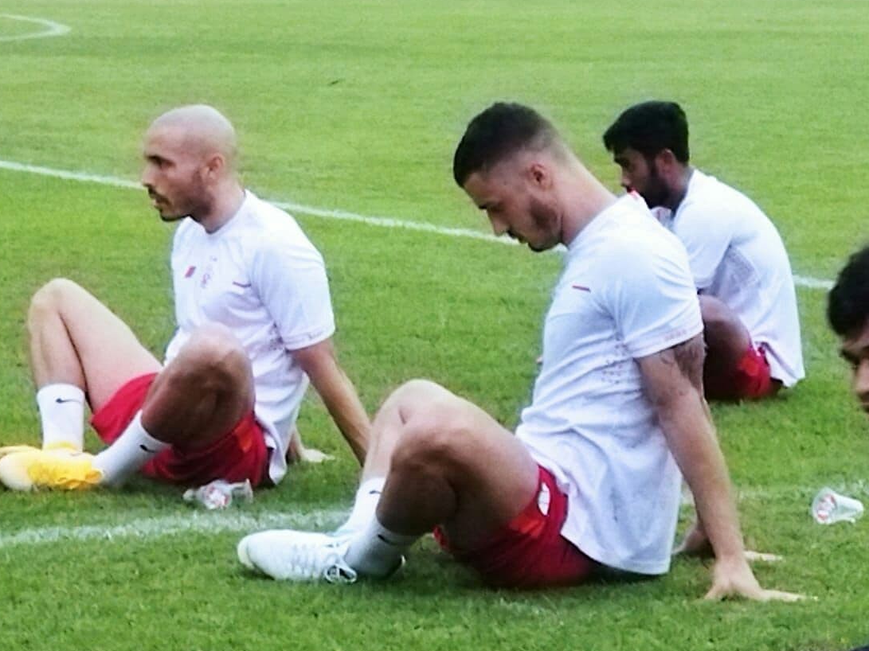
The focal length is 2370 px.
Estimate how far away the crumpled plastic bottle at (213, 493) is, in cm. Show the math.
Endpoints: (185, 502), (250, 482)
True size: about 17.2 cm
Size in pixels = sqrt((250 - 185)^2 + (502 - 482)^2) = 68 px
Depth = focal length * true size / size in pixels = 2370 * 17.2 / 68 = 599.5 cm
